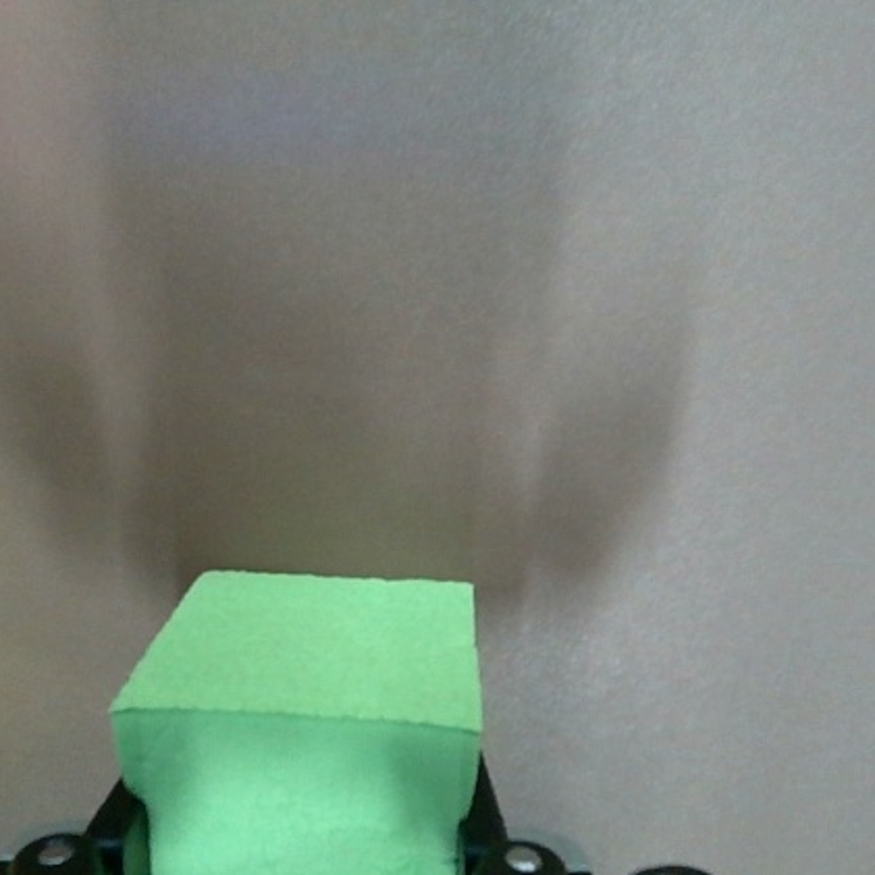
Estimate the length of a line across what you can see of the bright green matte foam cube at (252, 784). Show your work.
Real size ≈ 5.6 cm
Endpoints: (129, 784), (472, 784)
Apparent size = 472 − 129 = 343 px
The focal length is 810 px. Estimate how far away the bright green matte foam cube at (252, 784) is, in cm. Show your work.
Distance = focal length × real size / apparent size = 810 × 5.6 / 343 = 13.2 cm
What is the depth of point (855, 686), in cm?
17.0
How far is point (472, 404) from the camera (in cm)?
16.4
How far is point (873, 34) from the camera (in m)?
0.136
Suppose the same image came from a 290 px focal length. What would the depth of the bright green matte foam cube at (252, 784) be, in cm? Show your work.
Distance = focal length × real size / apparent size = 290 × 5.6 / 343 = 4.7 cm
